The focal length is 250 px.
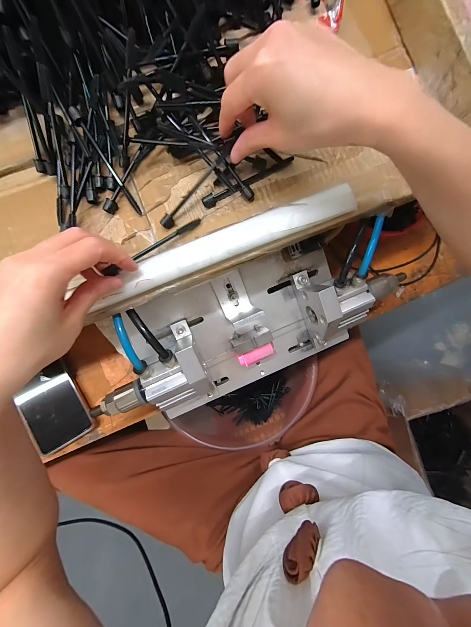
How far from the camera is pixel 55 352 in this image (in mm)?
172

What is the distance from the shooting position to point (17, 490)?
19.9cm

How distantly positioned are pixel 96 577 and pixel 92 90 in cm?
139.6

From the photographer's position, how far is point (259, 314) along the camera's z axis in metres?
0.27

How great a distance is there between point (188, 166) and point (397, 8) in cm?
28.2

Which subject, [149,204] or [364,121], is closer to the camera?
[364,121]

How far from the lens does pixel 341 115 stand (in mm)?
157

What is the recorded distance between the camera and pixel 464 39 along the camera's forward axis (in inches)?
8.83

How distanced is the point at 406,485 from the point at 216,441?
365 mm

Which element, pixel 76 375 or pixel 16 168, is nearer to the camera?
pixel 16 168

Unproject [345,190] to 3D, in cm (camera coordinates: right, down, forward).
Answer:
(10.6, -11.8, 24.1)

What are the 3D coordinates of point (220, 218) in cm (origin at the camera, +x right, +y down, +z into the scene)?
(-1.5, -9.2, 24.5)

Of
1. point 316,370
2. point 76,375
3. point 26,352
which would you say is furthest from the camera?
point 316,370

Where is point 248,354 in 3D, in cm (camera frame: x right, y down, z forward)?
(1.7, 5.2, 31.9)

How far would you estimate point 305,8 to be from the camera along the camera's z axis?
0.856ft

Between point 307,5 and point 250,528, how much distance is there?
62.3cm

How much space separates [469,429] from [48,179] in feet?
3.78

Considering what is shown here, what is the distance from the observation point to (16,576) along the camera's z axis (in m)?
0.21

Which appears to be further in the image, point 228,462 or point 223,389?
point 228,462

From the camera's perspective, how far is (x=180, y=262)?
8.95 inches

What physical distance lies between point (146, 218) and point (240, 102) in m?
0.13

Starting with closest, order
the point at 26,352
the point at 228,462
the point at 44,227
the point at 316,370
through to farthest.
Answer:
the point at 26,352 < the point at 44,227 < the point at 228,462 < the point at 316,370

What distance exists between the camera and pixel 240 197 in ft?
0.82
